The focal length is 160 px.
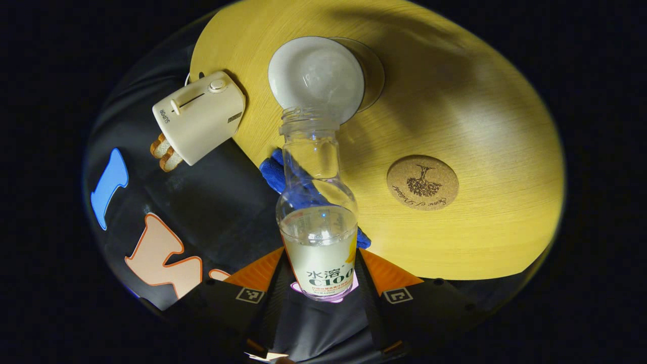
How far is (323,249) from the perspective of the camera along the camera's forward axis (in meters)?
0.092

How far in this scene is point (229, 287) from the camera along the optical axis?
61mm

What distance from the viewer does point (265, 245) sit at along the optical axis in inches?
16.49

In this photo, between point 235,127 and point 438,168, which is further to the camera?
point 235,127

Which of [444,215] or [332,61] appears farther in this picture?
[444,215]

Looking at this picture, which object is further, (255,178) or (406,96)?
(255,178)

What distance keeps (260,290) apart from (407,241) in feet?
1.030

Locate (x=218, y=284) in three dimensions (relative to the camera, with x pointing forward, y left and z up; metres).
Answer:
(0.062, 0.061, -0.066)

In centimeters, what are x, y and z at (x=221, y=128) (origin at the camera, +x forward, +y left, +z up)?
(23.6, 18.7, 11.7)

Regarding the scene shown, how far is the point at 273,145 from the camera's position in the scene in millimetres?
299

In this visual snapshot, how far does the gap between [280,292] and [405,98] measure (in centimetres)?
19.9

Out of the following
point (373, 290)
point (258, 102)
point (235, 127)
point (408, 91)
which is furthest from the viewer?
point (235, 127)

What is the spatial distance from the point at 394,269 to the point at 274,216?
421mm

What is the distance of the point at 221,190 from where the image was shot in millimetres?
382

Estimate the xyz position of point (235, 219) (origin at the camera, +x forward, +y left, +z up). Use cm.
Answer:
(38.7, 24.1, -11.0)

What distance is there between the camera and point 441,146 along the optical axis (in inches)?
4.77

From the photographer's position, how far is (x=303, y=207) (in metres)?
0.093

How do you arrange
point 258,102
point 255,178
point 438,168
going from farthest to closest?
point 255,178
point 258,102
point 438,168

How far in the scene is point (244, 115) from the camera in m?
0.273

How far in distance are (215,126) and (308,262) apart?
0.271m

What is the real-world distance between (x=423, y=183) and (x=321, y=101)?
151 mm

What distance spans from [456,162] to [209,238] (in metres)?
0.517

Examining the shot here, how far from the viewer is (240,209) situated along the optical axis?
403 millimetres
